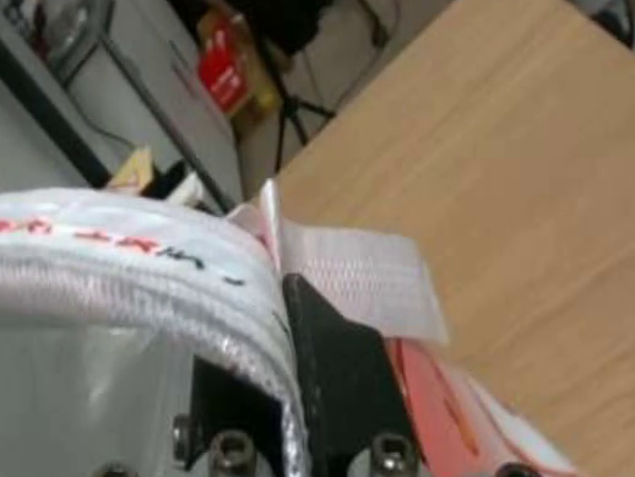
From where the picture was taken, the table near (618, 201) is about 0.4 m away.
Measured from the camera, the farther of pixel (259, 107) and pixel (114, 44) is pixel (259, 107).
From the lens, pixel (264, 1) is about 2.7 m away.
